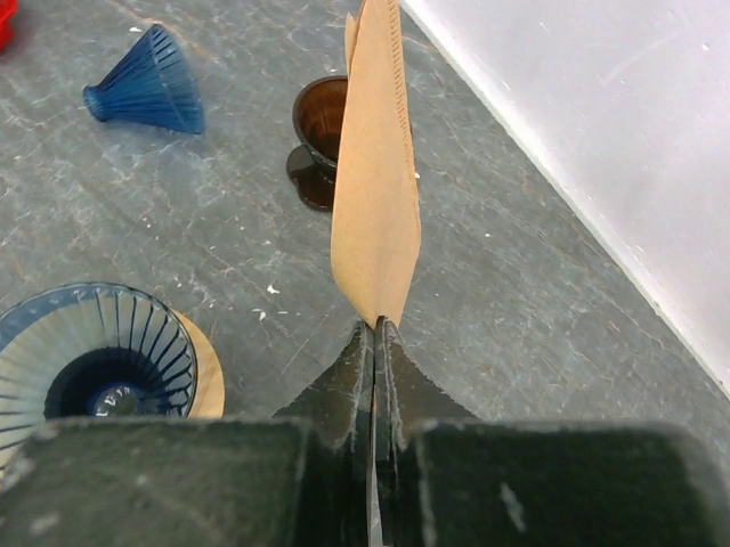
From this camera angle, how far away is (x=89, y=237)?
0.410 m

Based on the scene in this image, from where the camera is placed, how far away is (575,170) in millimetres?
570

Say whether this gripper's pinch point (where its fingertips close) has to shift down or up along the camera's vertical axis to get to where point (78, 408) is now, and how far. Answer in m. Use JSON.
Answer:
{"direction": "down", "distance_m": 0.058}

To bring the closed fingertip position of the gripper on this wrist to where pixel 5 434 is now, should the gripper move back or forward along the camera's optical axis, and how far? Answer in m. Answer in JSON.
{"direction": "forward", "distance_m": 0.077}

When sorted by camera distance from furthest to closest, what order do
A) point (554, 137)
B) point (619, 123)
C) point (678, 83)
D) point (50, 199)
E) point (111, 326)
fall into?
point (554, 137) → point (619, 123) → point (678, 83) → point (50, 199) → point (111, 326)

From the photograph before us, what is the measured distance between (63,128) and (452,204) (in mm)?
373

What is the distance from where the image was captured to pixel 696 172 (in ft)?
1.526

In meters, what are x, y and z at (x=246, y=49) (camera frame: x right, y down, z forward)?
(-0.127, -0.242, 0.536)

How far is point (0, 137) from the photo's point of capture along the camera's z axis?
0.424 meters

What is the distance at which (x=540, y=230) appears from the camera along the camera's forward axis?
54.0cm

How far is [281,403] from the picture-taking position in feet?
1.294

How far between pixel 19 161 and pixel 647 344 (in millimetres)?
622

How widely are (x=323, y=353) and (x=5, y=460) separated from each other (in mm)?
238

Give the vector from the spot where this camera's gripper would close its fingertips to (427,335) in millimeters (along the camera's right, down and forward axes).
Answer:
(54, 40, 302)

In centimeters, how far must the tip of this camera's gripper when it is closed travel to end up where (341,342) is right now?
28.3

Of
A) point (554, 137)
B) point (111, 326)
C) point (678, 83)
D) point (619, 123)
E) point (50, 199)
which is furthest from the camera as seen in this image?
point (554, 137)

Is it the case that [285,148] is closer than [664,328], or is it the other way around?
[285,148]

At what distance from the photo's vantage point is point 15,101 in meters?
0.442

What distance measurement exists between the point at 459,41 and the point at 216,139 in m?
0.340

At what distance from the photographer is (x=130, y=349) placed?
27.8cm

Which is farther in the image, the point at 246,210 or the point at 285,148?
the point at 285,148

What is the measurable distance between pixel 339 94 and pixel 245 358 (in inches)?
9.79

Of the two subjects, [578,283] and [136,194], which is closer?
[136,194]

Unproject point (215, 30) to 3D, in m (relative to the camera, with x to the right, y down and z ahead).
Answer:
(-0.162, -0.263, 0.536)

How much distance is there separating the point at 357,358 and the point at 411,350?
0.337 meters

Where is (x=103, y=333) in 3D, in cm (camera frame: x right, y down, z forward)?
(-13.9, 3.2, 26.4)

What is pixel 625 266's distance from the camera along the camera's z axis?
1.811 feet
